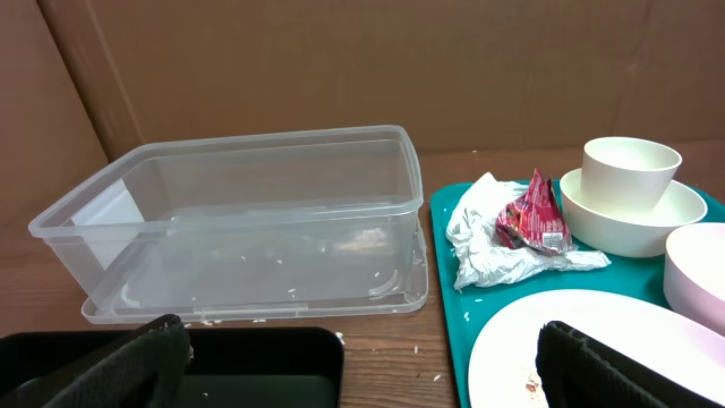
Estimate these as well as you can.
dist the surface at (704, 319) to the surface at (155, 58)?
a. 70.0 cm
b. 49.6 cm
a.
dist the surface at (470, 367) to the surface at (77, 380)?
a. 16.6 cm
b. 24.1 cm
b.
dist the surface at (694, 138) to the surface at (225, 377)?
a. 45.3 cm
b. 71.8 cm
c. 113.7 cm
b.
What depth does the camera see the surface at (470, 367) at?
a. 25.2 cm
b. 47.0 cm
a.
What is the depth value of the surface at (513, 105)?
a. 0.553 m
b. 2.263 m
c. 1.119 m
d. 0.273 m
a.
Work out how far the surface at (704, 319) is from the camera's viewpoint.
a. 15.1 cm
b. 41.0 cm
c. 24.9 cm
c.
